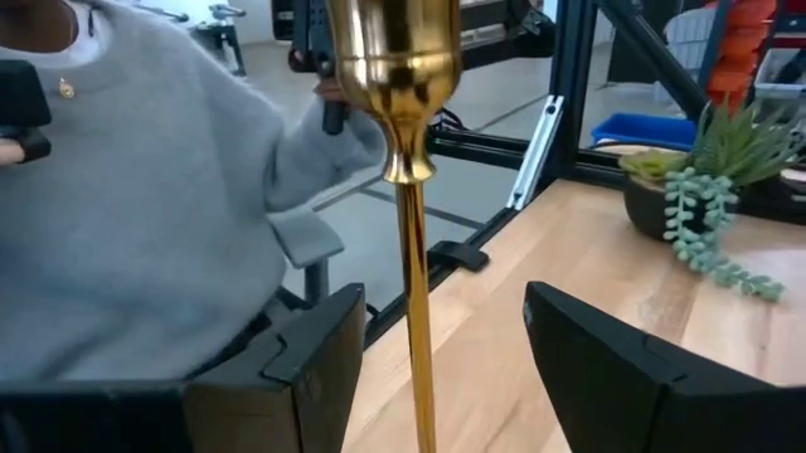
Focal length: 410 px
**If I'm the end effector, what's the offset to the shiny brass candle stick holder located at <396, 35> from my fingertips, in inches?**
Approximately 0.5 in to the left, 2.5 in up and 0.7 in back.

